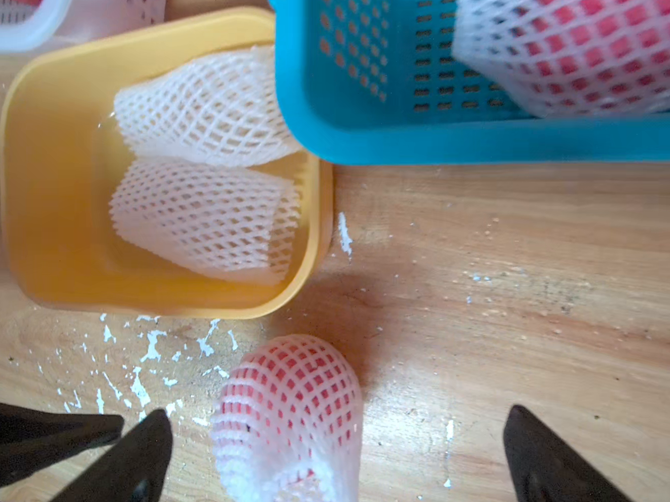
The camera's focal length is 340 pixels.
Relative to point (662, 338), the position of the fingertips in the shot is lower.
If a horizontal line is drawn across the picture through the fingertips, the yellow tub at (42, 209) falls above it.
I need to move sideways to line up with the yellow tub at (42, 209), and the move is 0.24 m to the left.
